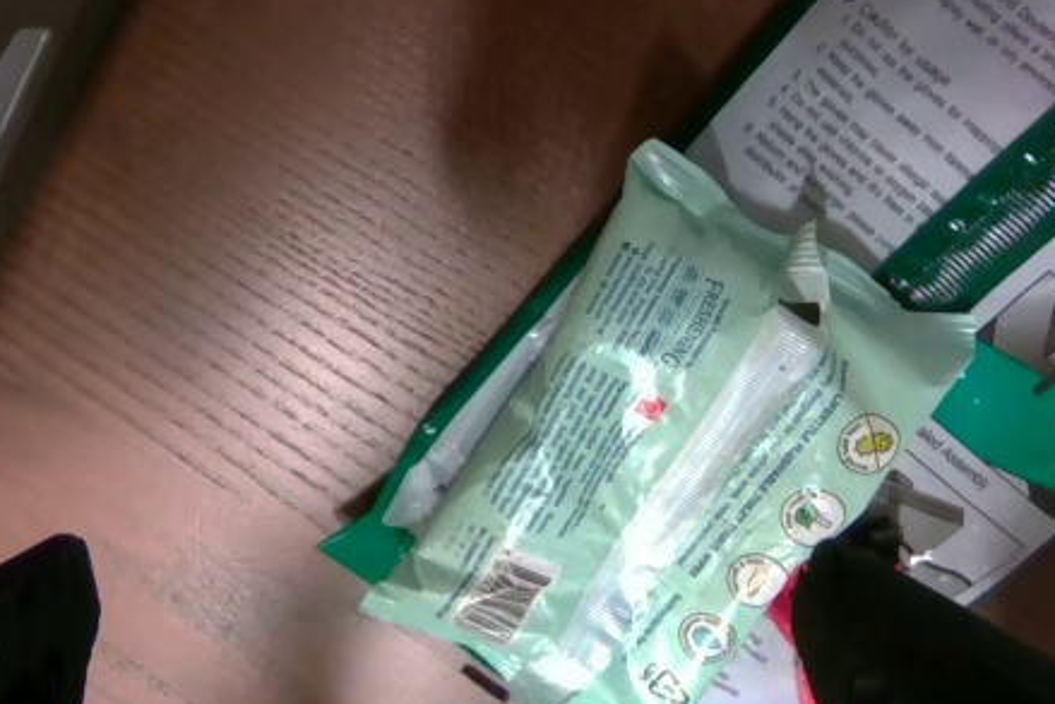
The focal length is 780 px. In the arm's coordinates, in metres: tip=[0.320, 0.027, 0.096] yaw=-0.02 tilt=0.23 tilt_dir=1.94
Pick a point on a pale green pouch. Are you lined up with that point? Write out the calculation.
Pale green pouch: at (686, 450)
Spot straight below the gripper: (472, 335)
Error right in the picture ≈ 0.047 m
Error up in the picture ≈ -0.013 m
Picture right, in the arm's axes = (cos(yaw), sin(yaw)) = (cos(-0.02), sin(-0.02)) = (1.000, -0.020)
Picture up, in the arm's axes = (-sin(yaw), cos(yaw)) = (0.020, 1.000)
Move = error right × picture right + error up × picture up = 0.047 × (1.000, -0.020) + (-0.013) × (0.020, 1.000) = (0.047, -0.014) m
Goal = tip + move = (0.320, 0.027) + (0.047, -0.014) = (0.367, 0.013) m
Distance to move = √(0.047² + (-0.014)²) = 0.049 m
Lined up (within 0.02 m)? 0.049 ≥ 0.02, so no
